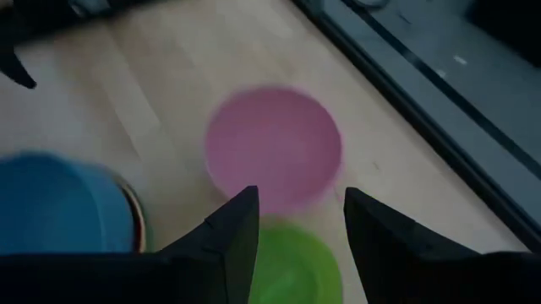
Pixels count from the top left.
From the camera, how far is point [150, 82]? Use a full sentence.
The range from the camera to point [150, 82] is 40 cm.

What's the distance between point [150, 82] and point [246, 273]? Use a full sentence.
The real-world distance between point [150, 82] and point [246, 273] is approximately 39 cm.

Work out which of point [338, 133] and point [506, 37] is closer to the camera. Use a full sentence.
Between point [506, 37] and point [338, 133], the nearer to the camera turns out to be point [338, 133].

between point [471, 84] and point [145, 192] which is further from camera
Use a full sentence.
Of point [471, 84] and point [145, 192], the one farther from the camera is point [471, 84].

What's the length of the vector from point [471, 84] to point [145, 192]? Use a full sentence.
Measured in 3D, the distance from point [471, 84] to point [145, 192] is 175 cm.

